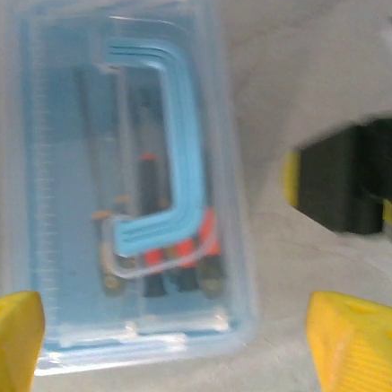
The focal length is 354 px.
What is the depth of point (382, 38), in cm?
36.3
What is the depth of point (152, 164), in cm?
33.1
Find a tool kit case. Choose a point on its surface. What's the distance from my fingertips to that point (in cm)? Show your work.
Where the fingertips would meet: at (175, 311), depth ~ 9.3 cm
Tool kit case: at (52, 230), depth ~ 31.6 cm
Ahead = object depth - fingertip depth = 31.6 - 9.3 = 22.3 cm
Right of the fingertips ~ -10.9 cm
Down from the fingertips ~ 1.3 cm
Total distance = sqrt(ahead**2 + right**2 + down**2) = sqrt(22.3**2 + (-10.9)**2 + 1.3**2) = 24.9 cm
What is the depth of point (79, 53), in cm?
34.2
